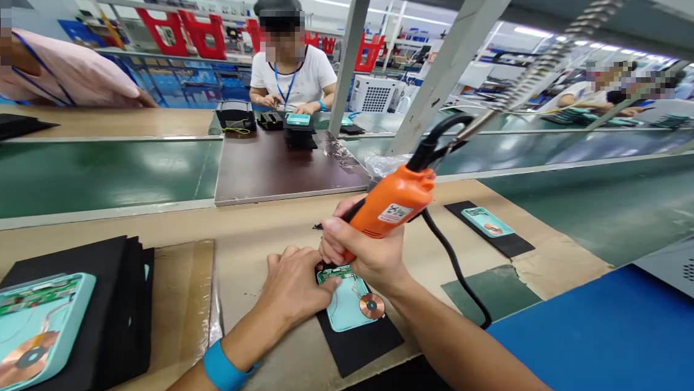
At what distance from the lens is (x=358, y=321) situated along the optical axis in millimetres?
264

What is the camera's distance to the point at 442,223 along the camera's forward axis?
499mm

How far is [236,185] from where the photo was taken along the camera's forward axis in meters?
1.572

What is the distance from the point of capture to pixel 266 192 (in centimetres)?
196.7

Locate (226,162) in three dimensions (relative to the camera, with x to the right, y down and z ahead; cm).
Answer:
(-95.9, -34.9, 146.5)

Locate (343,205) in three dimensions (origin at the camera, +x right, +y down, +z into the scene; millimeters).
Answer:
(-4, 14, 194)

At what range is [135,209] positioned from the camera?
37.6 cm

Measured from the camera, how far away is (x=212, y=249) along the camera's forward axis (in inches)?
12.58

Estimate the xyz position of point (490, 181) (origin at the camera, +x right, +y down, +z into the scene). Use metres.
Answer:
(0.499, -0.064, 0.725)

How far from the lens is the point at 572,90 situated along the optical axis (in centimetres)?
248.6

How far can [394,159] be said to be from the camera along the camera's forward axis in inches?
18.76

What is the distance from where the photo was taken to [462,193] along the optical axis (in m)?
0.621

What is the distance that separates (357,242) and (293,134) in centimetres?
61.8
